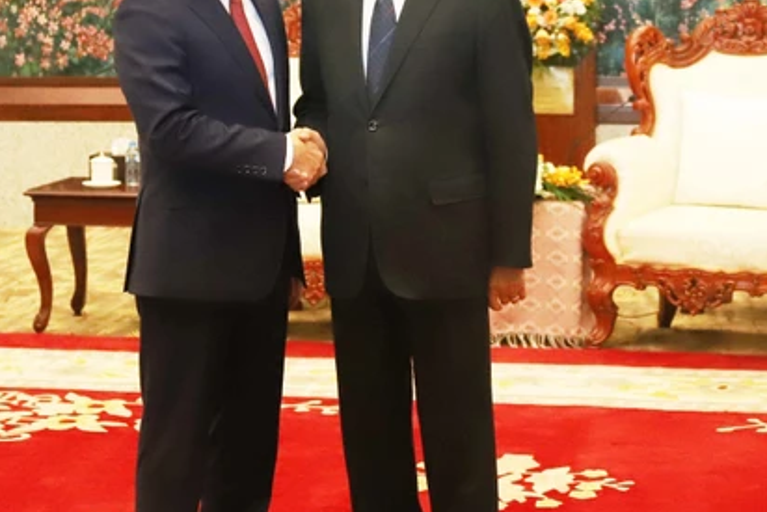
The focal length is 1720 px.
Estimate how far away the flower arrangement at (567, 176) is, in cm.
591.4
